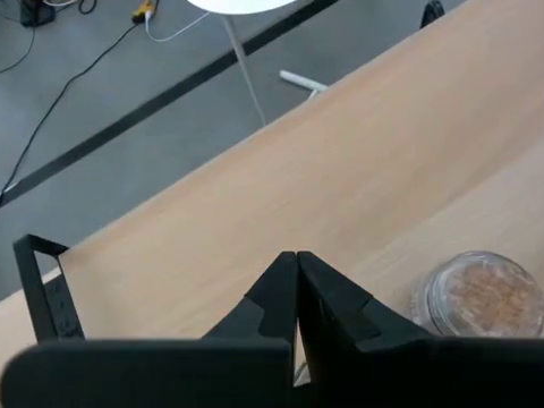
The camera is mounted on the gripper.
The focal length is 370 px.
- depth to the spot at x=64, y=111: 163.5 cm
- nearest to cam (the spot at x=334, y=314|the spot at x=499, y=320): the spot at x=334, y=314
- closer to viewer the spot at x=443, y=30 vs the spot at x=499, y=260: the spot at x=499, y=260
